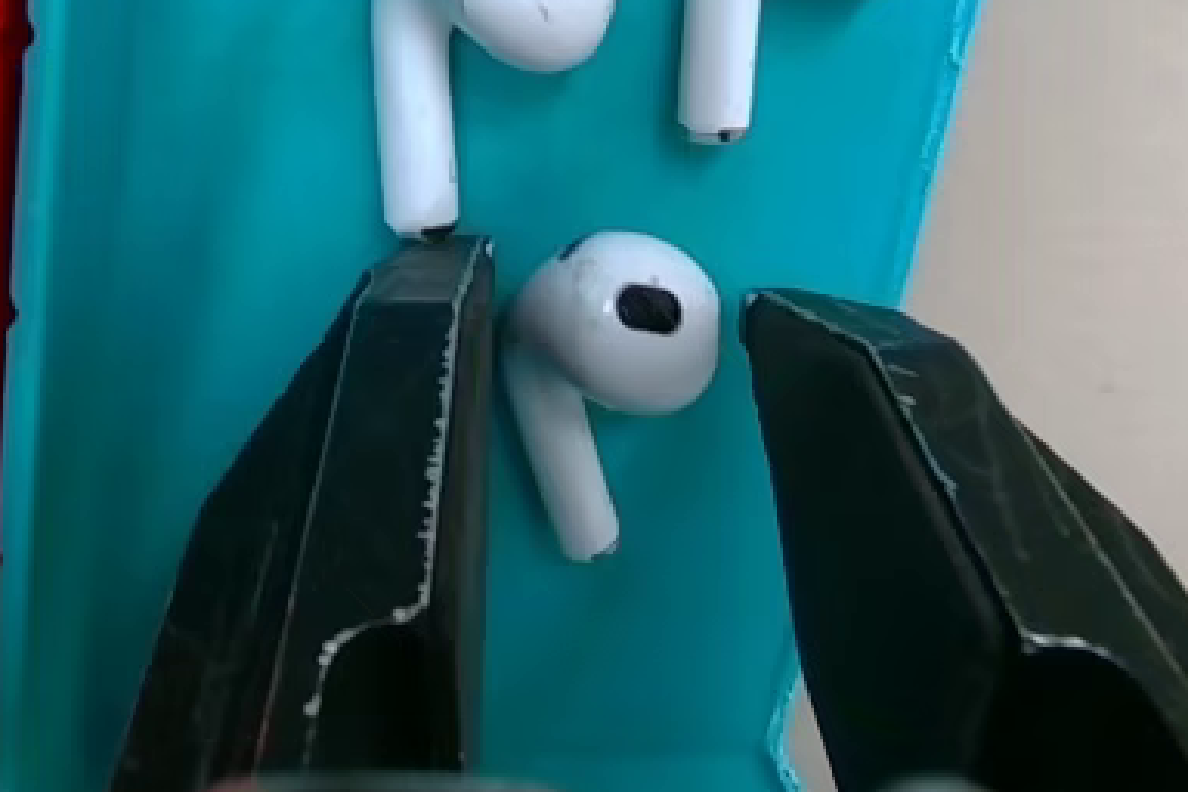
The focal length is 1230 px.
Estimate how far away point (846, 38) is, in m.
0.105
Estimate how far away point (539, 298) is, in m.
0.100
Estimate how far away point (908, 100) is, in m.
0.109
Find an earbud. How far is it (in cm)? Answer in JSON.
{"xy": [614, 323], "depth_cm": 9.7}
